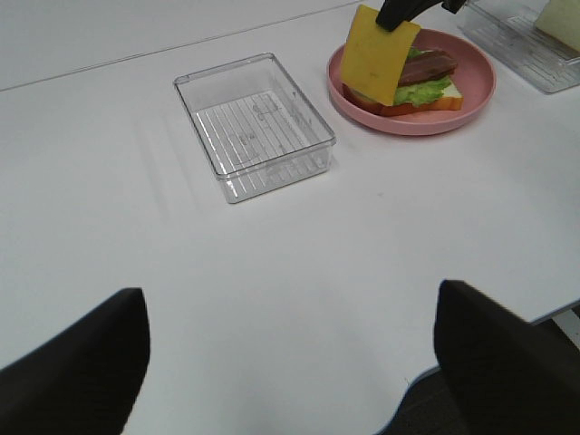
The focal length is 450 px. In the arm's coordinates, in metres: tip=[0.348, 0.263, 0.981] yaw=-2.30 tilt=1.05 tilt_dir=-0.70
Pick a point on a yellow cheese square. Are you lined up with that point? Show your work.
Yellow cheese square: pixel (375, 52)
Spot straight below the gripper: below the image
Error right in the image ≈ 0.092 m
Error up in the image ≈ 0.382 m
Image right, in the arm's axes = (cos(yaw), sin(yaw)) = (cos(-2.30), sin(-2.30)) = (-0.666, -0.746)
Image up, in the arm's axes = (-sin(yaw), cos(yaw)) = (0.746, -0.666)
Move = error right × image right + error up × image up = 0.092 × (-0.666, -0.746) + 0.382 × (0.746, -0.666) = (0.224, -0.323) m
Target = tip + move = (0.348, 0.263) + (0.224, -0.323) = (0.572, -0.060) m
Distance to move = √(0.224² + (-0.323)²) = 0.393 m
Lined up (within 0.02 m)? 0.393 ≥ 0.02, so no
